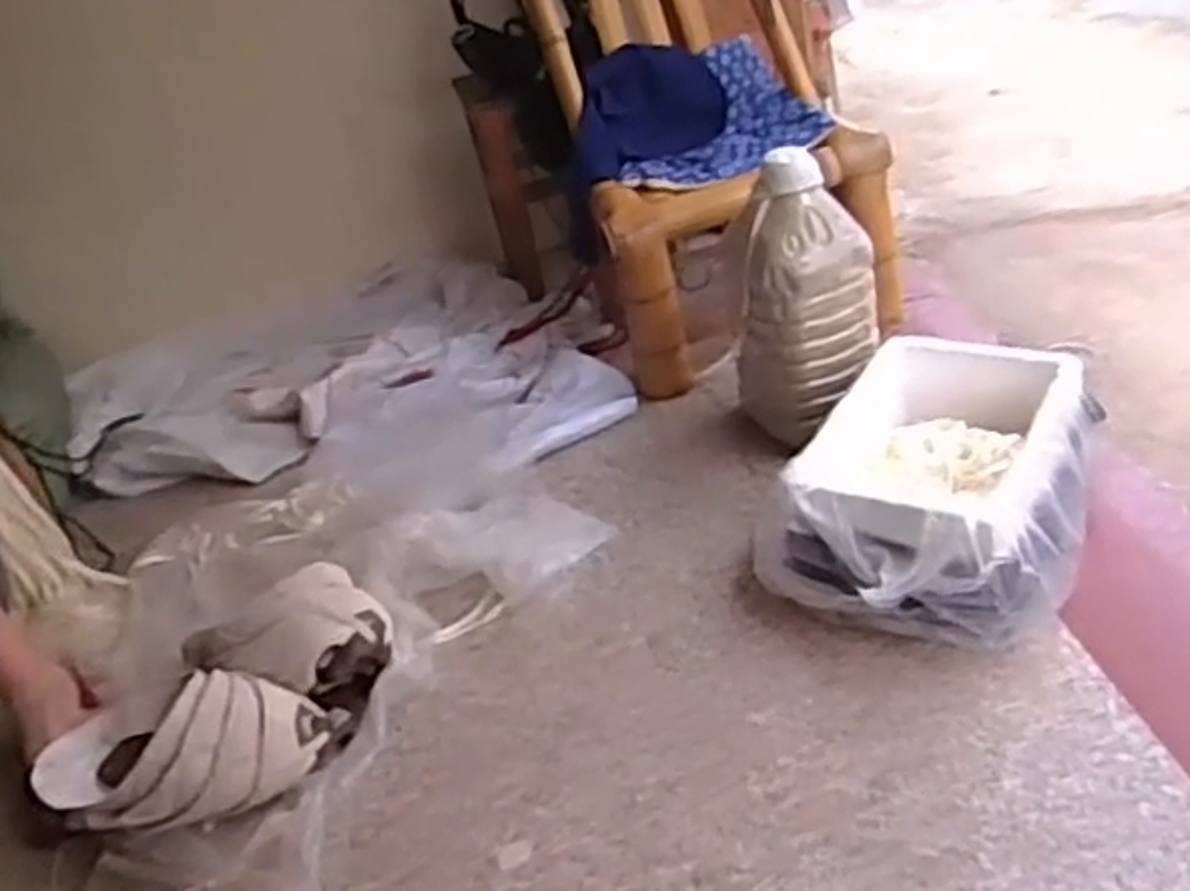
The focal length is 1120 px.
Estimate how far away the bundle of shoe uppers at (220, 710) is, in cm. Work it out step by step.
Opposite edges: (72, 828), (371, 593)
Physical span ≈ 42.4 cm
Span in the image = √((371 - 72)² + (828 - 593)²) = 380 px
Distance from the camera = focal length · physical span / span in the image = 1120 · 42.4 / 380 = 125.0 cm
